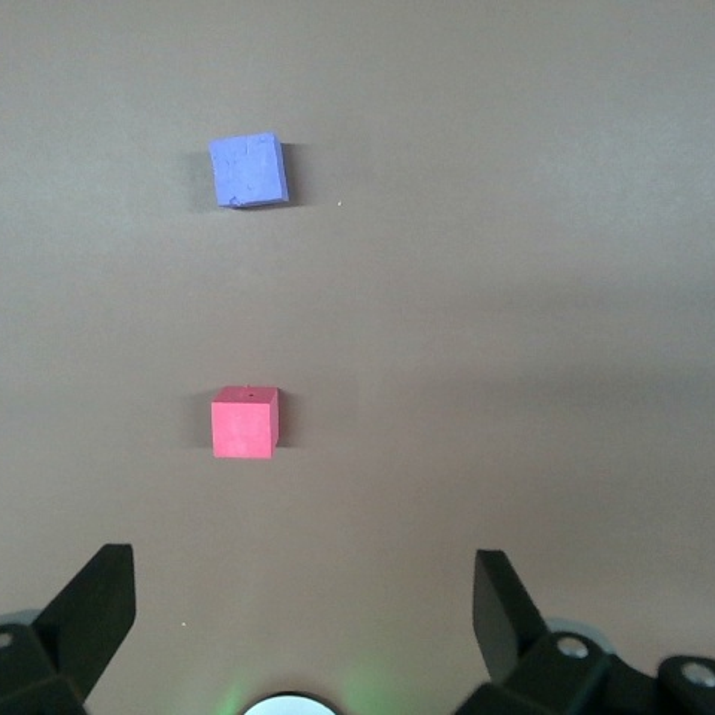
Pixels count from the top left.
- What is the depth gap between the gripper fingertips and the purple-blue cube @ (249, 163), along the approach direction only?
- 38.4 centimetres more.
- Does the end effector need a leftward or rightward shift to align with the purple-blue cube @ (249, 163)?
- Left.
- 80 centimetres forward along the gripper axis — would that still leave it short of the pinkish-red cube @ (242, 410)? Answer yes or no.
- no
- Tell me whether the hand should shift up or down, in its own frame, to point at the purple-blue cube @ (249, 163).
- It's up in the gripper's frame.
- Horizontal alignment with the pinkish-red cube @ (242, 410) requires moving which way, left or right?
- The pinkish-red cube @ (242, 410)? left.
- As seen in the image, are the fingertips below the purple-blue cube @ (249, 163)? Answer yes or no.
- Yes.
